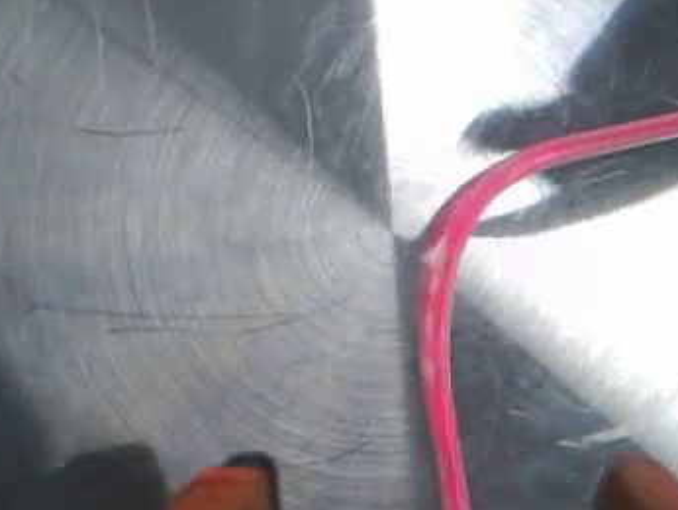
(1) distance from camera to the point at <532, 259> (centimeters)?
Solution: 19.3 cm
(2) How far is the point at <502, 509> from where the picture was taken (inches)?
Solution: 7.6 in
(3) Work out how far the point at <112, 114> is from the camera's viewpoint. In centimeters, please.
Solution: 18.6 cm
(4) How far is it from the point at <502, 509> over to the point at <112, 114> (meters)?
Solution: 0.108 m
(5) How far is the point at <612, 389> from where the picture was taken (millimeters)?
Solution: 195 mm
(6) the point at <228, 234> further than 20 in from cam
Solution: No
